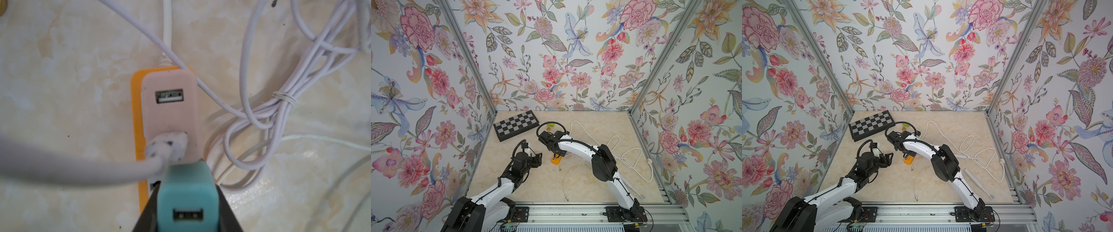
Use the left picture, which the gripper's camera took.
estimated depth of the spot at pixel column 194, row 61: 144 millimeters
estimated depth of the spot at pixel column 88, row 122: 151 millimeters
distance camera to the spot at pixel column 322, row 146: 146 millimeters
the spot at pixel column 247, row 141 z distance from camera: 148 millimeters
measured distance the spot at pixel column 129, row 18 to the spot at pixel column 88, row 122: 95 millimeters
